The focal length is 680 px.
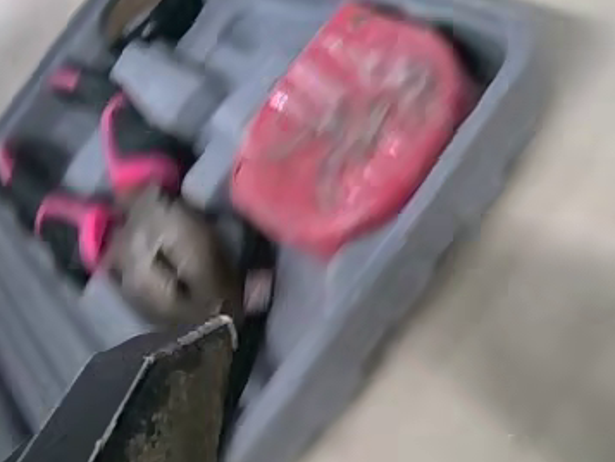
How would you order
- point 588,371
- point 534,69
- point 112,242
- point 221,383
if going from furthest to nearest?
point 112,242 → point 534,69 → point 588,371 → point 221,383

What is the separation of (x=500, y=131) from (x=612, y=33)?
41mm

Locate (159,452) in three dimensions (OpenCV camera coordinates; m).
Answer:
(-0.015, 0.023, 0.071)

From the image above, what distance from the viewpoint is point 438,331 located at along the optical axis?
0.14 meters

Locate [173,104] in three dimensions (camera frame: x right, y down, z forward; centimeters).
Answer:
(-3.9, -3.7, 21.0)

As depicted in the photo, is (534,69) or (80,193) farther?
(80,193)

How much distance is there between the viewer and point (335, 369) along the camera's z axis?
0.453 ft

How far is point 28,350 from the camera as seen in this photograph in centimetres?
19.8

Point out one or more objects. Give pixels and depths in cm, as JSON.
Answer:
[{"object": "tape measure", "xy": [347, 123], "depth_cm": 15.6}]

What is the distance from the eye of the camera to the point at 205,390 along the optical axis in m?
0.09

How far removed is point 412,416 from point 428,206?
0.04 m

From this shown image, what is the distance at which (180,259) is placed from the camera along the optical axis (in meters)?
0.17

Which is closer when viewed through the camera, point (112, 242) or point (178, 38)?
point (112, 242)

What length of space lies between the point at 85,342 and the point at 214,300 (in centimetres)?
4.5

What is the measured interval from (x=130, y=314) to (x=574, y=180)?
0.11 meters

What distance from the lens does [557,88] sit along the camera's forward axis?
0.15m

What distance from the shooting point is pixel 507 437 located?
0.395ft

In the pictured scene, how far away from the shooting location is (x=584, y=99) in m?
0.15
